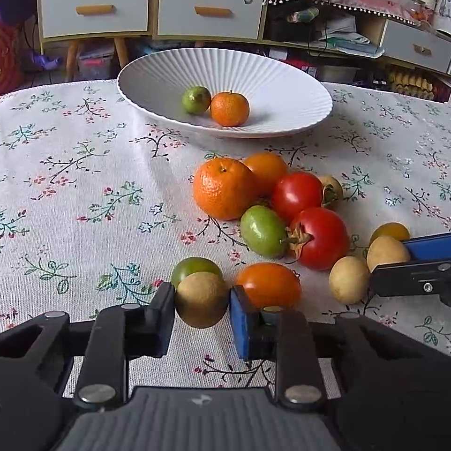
- required jaw opening for the large orange mandarin seen at (x=225, y=184): 4.1 cm
- gripper opening for the green tomato seen at (x=262, y=230): 3.5 cm
- 3D distance between the green tomato seen at (x=262, y=230) and the small green fruit seen at (x=197, y=99): 15.9 cm
